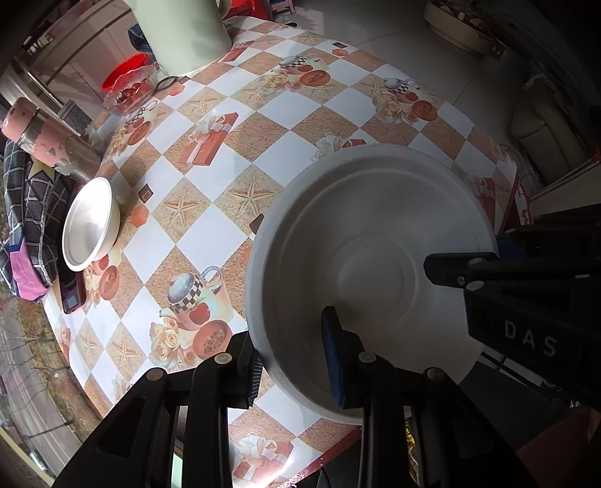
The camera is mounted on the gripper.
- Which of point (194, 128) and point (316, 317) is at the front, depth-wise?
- That's point (316, 317).
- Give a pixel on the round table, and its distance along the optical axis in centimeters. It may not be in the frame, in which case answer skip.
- (286, 150), 25.7 cm
